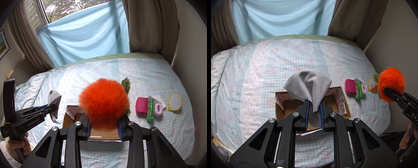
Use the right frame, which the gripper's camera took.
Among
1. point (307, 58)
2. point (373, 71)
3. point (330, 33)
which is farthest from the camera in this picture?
point (330, 33)

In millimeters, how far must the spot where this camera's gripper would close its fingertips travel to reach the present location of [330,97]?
338

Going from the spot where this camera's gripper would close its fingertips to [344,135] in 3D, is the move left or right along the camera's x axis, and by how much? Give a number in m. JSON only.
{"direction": "right", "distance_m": 0.024}

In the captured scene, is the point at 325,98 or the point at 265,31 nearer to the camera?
the point at 325,98

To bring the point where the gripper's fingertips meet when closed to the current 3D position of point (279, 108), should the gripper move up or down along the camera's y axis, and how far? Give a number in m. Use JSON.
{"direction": "down", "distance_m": 0.096}

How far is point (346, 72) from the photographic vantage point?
1.865 feet

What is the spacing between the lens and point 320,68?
1.779 ft

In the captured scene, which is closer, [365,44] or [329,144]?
[329,144]

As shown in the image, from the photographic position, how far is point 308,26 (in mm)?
853

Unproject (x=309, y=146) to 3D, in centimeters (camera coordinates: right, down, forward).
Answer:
(-2.6, 34.0, 29.3)

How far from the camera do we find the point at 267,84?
41.9cm

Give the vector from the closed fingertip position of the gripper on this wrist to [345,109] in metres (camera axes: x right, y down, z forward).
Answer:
(0.150, 0.114, 0.213)

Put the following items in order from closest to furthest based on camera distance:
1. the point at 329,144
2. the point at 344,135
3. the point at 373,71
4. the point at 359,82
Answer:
the point at 344,135
the point at 329,144
the point at 359,82
the point at 373,71

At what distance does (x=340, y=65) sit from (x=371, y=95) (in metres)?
0.35

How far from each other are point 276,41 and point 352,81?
0.70 meters

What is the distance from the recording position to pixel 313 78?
115mm

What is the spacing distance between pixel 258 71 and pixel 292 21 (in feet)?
2.32

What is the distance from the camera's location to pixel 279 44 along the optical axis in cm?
59.9

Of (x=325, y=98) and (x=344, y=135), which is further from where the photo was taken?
(x=325, y=98)

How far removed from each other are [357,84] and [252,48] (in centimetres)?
93.0

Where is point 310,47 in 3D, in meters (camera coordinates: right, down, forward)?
(-0.031, -0.262, 0.630)

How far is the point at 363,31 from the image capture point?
0.71m

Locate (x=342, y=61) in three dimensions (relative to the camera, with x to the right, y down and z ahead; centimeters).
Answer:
(22.5, -14.6, 61.6)

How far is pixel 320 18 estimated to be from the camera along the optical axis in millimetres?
774

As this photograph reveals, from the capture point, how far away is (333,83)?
19.98 inches

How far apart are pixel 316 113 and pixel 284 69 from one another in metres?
0.45

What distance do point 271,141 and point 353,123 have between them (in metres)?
0.08
